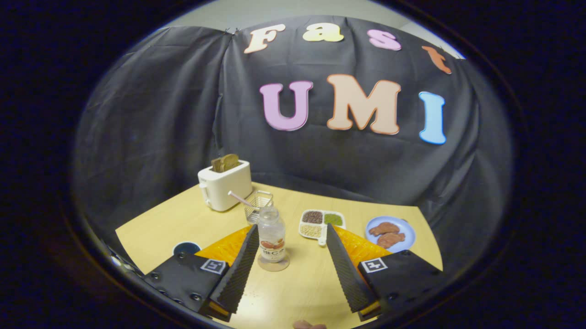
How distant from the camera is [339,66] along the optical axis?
530 mm

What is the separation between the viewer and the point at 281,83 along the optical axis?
0.673 metres

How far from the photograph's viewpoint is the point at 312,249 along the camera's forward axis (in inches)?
14.30

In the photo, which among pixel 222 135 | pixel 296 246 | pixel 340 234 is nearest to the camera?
pixel 340 234

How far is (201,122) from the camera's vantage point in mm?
832

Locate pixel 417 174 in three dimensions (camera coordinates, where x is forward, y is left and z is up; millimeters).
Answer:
(547, -576, -24)

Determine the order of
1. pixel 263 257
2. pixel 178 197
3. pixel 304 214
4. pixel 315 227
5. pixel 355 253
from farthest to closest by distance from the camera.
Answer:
pixel 178 197 → pixel 304 214 → pixel 315 227 → pixel 263 257 → pixel 355 253

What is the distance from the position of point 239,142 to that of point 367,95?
811mm

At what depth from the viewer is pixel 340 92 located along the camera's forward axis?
578 mm

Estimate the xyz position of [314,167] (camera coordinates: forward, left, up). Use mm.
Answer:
(760, -90, 20)

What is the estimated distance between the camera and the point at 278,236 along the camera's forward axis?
10.46 inches

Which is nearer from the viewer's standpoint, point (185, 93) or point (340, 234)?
point (340, 234)

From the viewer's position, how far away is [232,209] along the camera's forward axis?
0.532 metres

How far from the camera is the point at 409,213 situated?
48.1 cm

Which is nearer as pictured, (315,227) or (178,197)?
(315,227)

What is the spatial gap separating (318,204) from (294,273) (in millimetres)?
321

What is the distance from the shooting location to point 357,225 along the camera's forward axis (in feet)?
1.457

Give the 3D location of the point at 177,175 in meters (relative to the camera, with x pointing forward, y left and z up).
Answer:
(0.761, 0.789, -0.037)

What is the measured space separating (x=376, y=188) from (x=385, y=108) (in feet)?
1.438

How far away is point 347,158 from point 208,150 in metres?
0.916

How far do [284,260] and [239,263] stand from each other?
320 mm

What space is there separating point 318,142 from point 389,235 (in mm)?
551
